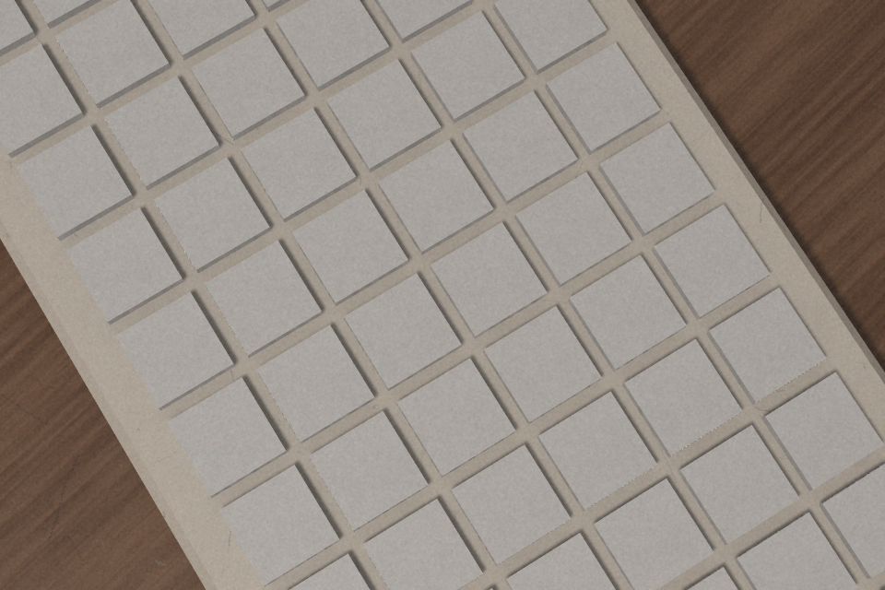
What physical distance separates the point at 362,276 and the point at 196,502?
2.05 inches

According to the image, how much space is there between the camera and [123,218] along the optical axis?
1.097ft

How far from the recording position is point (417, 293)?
13.11 inches

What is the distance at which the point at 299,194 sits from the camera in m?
0.336

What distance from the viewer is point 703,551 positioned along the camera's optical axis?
1.065 feet

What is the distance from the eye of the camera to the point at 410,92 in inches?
13.43

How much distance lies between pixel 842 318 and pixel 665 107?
0.053m

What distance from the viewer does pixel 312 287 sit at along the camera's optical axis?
0.336 m

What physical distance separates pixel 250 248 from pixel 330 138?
0.026 meters

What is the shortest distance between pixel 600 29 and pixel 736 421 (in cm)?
8.0

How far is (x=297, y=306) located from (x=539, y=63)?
2.62 inches

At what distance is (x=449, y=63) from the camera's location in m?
0.343

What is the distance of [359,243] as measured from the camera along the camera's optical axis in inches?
13.17

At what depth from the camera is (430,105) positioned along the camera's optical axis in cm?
34.4

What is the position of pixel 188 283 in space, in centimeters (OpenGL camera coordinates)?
(-4.8, 0.2, -33.5)

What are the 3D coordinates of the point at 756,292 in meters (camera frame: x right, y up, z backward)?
(0.060, 0.000, -0.338)

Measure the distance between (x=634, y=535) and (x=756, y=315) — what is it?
0.048 metres

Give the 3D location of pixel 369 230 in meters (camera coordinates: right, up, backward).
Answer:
(-0.014, 0.012, -0.335)
